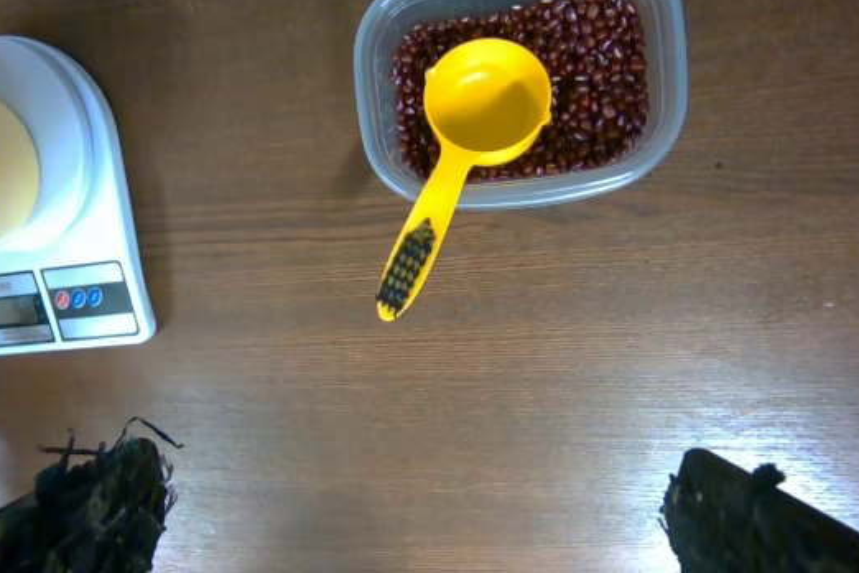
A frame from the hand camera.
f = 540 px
**Question:** to point at the container at (397, 10) how must the gripper move in left right and up down
Report lengths in centimetres. No need to be exact.
**Answer:** left by 1 cm, up by 8 cm

**Question:** gap between jaw tips and the bean-filled bowl at (601, 27)? Report lengths in centimetres. No need to be exact.
**Answer:** 26 cm

**Question:** depth from camera for the yellow scoop at (487, 88)
Report lengths in centimetres. No need to be exact.
**Answer:** 28 cm

**Question:** teleop check: sideways distance from claw to the yellow scoop at (487, 88)? Report lengths in centimetres. No need to be exact.
**Answer:** right by 3 cm

**Question:** Before grasping the scale at (50, 285), should you move the gripper right? (yes/no)
**Answer:** no

